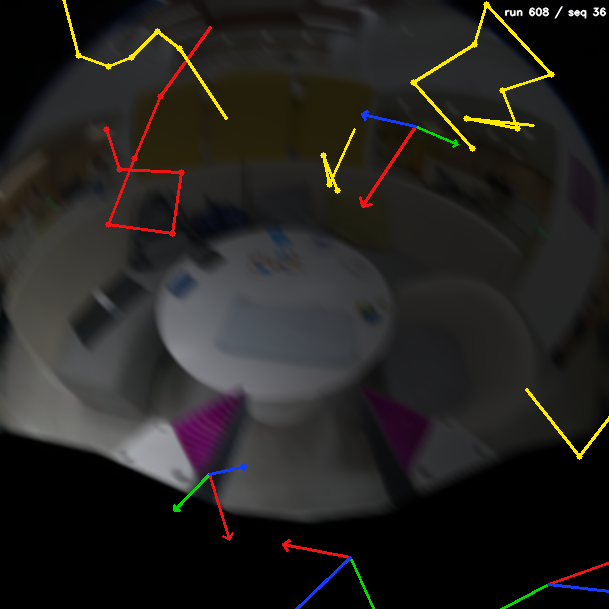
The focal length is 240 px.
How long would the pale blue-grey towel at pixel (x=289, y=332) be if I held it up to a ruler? 390 millimetres or so.
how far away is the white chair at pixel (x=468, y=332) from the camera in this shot Maybe 883 millimetres.
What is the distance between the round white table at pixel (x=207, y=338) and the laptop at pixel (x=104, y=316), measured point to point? The distance is about 787 millimetres.
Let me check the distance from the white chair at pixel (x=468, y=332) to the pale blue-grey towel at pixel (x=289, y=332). ~820 millimetres
